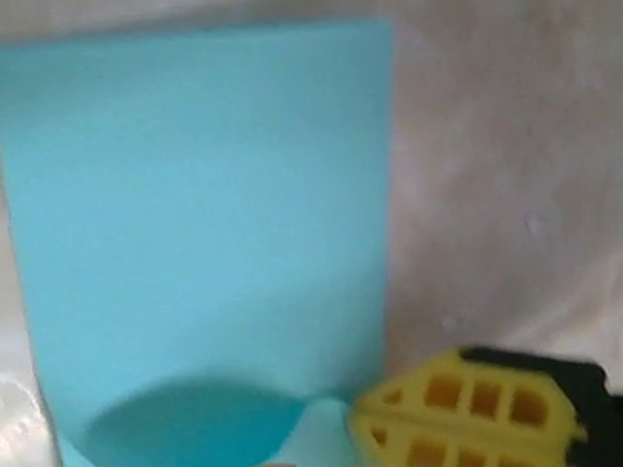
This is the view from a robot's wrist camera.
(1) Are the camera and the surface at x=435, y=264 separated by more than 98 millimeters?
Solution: Yep.
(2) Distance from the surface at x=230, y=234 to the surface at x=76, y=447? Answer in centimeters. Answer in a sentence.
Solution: The segment joining the surface at x=76, y=447 and the surface at x=230, y=234 has a length of 5.8 centimeters.
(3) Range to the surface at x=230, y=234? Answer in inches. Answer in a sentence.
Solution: Looking through the camera, the surface at x=230, y=234 is about 7.0 inches away.
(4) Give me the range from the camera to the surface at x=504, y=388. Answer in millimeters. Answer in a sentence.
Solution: Measured from the camera, the surface at x=504, y=388 is 195 millimeters away.
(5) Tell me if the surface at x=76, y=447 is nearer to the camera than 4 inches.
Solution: Nope.
